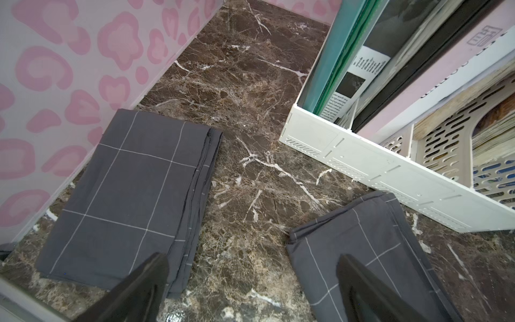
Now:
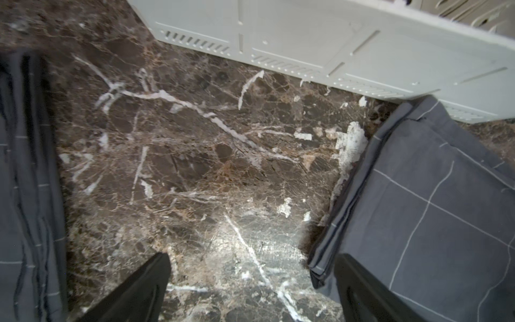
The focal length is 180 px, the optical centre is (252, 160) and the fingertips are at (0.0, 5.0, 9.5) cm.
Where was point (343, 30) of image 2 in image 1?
[383, 161]
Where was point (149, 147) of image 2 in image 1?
[262, 191]
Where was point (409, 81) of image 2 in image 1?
[416, 193]
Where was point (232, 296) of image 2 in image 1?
[297, 318]
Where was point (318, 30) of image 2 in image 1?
[371, 158]
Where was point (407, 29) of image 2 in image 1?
[413, 168]
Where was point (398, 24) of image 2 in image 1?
[409, 165]
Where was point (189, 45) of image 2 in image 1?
[296, 147]
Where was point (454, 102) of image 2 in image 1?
[443, 212]
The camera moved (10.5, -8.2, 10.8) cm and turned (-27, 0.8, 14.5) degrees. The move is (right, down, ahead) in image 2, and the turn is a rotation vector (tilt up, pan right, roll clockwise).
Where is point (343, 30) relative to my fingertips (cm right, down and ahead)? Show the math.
In image 1: (383, 161)
Lens distortion: small
With the camera's turn undone = (383, 161) rotated by (27, -0.8, -14.5) degrees = (385, 30)
Shift in x = 385 − 343 = 42 px
Pixels from centre = 385 − 252 = 133 px
Depth = (focal length × move right − pixels from centre × move ahead) / shift = (180 × 10.5 − 133 × 10.8) / 42 = (1890 − 1436.4) / 42 = 453.6 / 42 = 10.8 cm
Right of the camera ≈ 5.5 cm
Down from the camera ≈ -7.3 cm
Offset = (right, down, depth) − fingertips = (5.5, -7.3, 10.8) − (0.0, 5.0, 9.5) = (5.5, -12.3, 1.3) cm
Between the fingers? no
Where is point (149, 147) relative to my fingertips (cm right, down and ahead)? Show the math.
In image 1: (262, 191)
Lens distortion: small
With the camera's turn undone = (262, 191) rotated by (27, -0.8, -14.5) degrees = (256, 102)
Shift in x = 256 − 149 = 107 px
Pixels from centre = 256 − 252 = 4 px
Depth = (focal length × move right − pixels from centre × move ahead) / shift = (180 × 10.5 − 4 × 10.8) / 107 = (1890 − 43.2) / 107 = 1846.8 / 107 = 17.3 cm
Right of the camera = (x − centre x) × depth / focal length = (149 − 252) × 17.3 / 180 = -9.9 cm
Down from the camera = (y − centre y) × depth / focal length = (147 − 160) × 17.3 / 180 = -1.2 cm
Offset = (right, down, depth) − fingertips = (-9.9, -1.2, 17.3) − (0.0, 5.0, 9.5) = (-9.9, -6.2, 7.8) cm
Between the fingers? no
